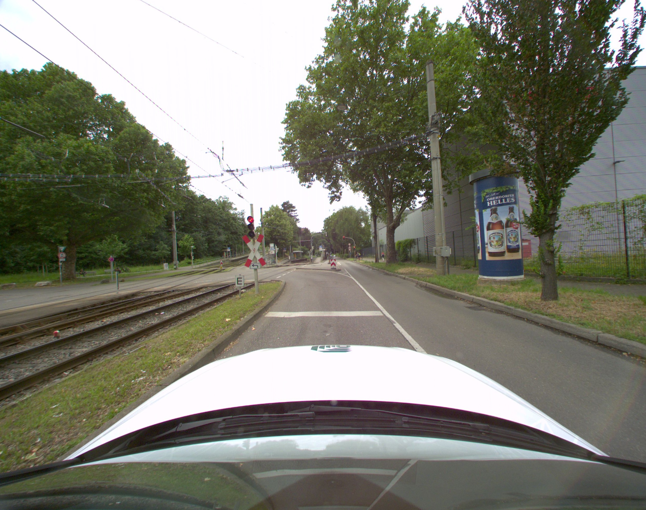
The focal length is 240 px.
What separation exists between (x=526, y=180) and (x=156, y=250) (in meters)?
67.4

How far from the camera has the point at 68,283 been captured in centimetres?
2567

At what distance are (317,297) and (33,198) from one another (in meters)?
29.0

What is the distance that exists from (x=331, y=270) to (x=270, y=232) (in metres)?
39.6

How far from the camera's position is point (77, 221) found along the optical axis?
23005 mm

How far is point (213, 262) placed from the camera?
5941 centimetres

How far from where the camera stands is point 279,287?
413 inches

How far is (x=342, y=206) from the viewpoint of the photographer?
78.6m

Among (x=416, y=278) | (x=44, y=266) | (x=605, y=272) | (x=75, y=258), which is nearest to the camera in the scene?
(x=605, y=272)

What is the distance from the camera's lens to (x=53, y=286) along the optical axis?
76.0 ft

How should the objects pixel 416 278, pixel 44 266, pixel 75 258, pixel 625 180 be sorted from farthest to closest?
pixel 44 266 → pixel 75 258 → pixel 625 180 → pixel 416 278

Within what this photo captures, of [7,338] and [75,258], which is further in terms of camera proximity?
[75,258]

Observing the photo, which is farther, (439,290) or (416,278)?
(416,278)

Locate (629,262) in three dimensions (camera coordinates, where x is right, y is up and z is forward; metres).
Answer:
(10.01, -0.30, 8.00)

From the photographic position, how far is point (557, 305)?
535 cm

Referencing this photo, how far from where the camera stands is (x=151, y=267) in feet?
147

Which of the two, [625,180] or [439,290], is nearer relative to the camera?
[439,290]

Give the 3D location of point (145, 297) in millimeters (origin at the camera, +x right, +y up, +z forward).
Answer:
(-8894, -2105, 11818)

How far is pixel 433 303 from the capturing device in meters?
7.33

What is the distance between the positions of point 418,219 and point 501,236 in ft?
87.4

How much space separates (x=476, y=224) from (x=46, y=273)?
5547 cm

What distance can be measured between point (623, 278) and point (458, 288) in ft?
16.4

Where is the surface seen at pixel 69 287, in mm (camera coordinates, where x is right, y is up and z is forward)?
(-23814, -3081, 22331)
